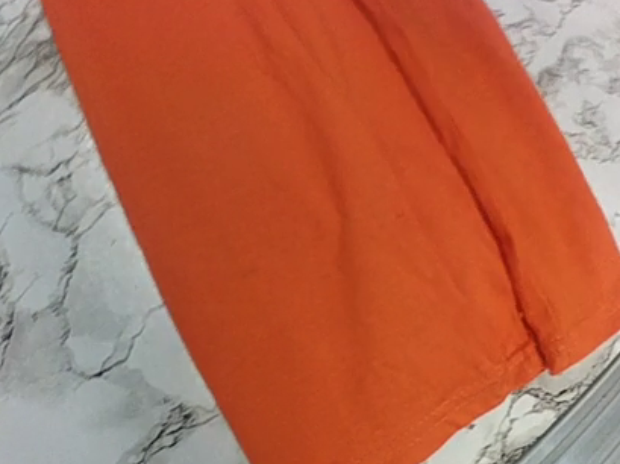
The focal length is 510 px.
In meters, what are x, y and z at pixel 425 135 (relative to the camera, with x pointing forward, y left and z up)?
(0.246, -0.057, 0.048)

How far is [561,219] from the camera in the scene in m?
0.25

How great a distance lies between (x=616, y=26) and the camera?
31.8 centimetres

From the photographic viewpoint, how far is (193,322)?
206 millimetres

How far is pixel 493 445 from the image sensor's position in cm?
23.1

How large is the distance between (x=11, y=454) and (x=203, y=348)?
0.325ft

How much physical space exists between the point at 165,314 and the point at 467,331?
5.33 inches

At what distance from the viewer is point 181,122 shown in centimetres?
21.7

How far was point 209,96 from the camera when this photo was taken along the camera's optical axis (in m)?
0.22

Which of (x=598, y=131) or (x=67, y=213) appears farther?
(x=598, y=131)

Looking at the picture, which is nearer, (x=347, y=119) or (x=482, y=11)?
(x=347, y=119)

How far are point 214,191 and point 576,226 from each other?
0.19 meters

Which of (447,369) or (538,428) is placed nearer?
(447,369)

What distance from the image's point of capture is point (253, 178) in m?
0.22

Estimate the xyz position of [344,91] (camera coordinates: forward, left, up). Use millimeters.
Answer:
(239, -17, 67)

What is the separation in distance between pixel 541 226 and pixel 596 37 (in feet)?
0.56

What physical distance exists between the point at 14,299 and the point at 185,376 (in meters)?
0.08

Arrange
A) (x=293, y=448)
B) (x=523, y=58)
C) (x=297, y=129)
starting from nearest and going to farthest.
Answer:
1. (x=293, y=448)
2. (x=297, y=129)
3. (x=523, y=58)

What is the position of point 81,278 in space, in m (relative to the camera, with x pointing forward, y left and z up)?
(0.201, 0.097, -0.018)

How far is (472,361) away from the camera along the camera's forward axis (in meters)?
0.22

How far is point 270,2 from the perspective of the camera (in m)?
0.24

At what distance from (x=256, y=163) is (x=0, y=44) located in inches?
5.67

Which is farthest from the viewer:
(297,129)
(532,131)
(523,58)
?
(523,58)
